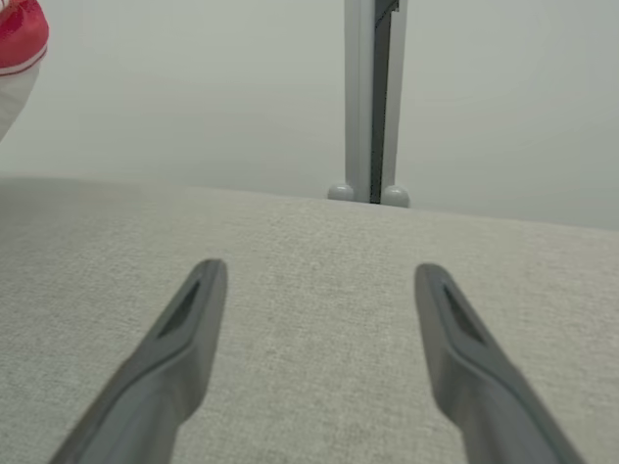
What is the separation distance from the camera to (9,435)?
194 millimetres

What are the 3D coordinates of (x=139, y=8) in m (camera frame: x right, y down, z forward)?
(-0.227, -0.300, 0.659)

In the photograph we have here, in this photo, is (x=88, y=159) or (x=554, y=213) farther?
(x=88, y=159)

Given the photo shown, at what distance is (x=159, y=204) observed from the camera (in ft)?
1.260

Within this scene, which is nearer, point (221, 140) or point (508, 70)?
point (508, 70)

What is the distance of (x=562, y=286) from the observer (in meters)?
0.272

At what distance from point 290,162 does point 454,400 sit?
0.638 meters

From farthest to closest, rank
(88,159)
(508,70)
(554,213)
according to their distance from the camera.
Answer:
(88,159) > (554,213) > (508,70)

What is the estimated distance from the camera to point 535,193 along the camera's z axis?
0.631m

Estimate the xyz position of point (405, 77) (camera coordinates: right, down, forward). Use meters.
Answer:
(0.123, -0.196, 0.613)

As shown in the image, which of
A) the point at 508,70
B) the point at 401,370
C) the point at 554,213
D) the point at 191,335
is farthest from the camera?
the point at 554,213

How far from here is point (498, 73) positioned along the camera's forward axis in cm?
57.8

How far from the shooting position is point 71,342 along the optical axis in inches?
9.49

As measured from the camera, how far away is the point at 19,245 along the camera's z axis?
332 millimetres

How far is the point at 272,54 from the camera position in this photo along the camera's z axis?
639mm

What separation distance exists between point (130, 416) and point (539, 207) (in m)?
0.663

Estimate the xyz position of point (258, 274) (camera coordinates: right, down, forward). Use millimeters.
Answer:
(-30, 25, 287)

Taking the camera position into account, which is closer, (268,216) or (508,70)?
(268,216)

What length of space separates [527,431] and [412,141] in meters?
0.612

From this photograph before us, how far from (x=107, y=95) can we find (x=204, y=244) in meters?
0.520

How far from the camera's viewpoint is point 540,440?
66mm

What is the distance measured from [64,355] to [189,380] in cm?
18.3

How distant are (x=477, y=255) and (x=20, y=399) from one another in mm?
260
